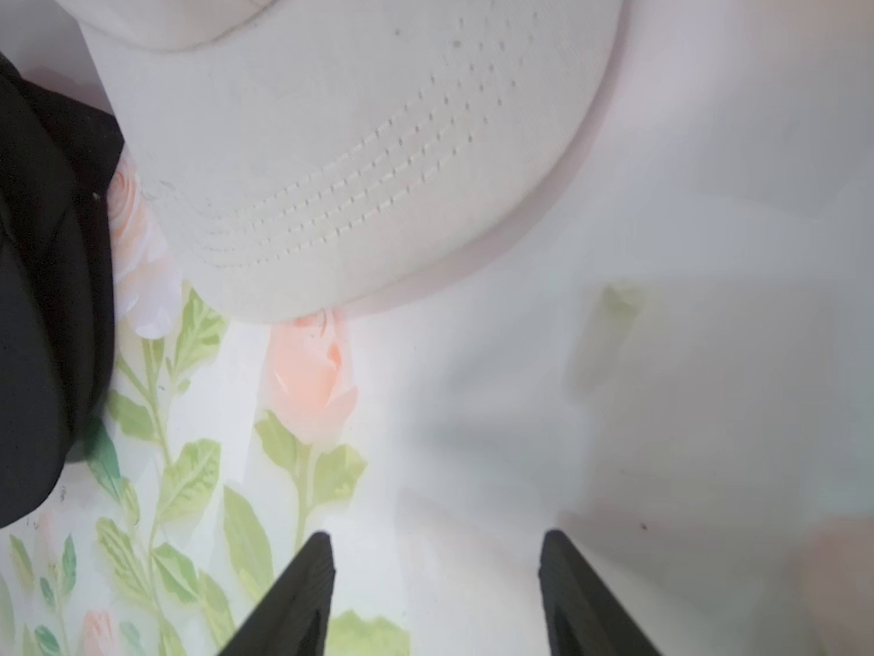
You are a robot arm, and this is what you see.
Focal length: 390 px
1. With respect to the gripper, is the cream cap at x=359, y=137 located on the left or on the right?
Confirmed: left.
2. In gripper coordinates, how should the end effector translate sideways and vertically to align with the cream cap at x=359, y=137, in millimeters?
It's 22 mm left and 82 mm up.
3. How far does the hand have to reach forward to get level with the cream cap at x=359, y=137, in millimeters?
Around 55 mm forward.
